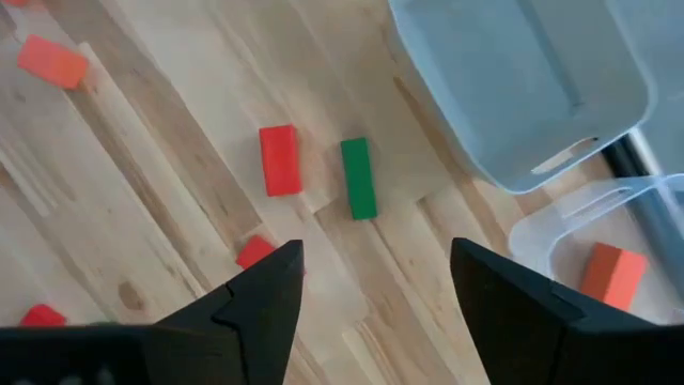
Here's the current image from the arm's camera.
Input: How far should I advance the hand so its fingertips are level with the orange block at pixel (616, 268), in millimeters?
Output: 180
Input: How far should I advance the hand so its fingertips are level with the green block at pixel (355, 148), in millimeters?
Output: 220
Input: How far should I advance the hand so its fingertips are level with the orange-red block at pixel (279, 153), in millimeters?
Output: 201
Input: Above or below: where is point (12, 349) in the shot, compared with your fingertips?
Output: below
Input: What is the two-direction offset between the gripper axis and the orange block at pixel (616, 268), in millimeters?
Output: right 238; down 123
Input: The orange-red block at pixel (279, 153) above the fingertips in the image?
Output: yes
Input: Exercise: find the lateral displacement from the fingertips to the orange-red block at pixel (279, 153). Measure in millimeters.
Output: left 72
